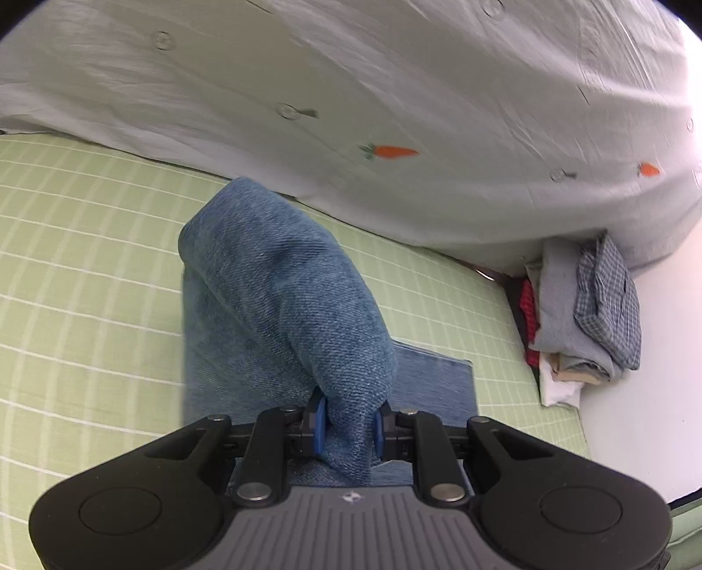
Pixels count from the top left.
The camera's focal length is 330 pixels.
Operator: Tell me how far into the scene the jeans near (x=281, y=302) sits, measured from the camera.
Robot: 0.130 m
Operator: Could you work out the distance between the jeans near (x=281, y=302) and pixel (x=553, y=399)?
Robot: 0.662 m
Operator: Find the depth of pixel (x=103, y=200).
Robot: 0.274 m
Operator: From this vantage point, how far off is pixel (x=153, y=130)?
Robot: 0.321 m
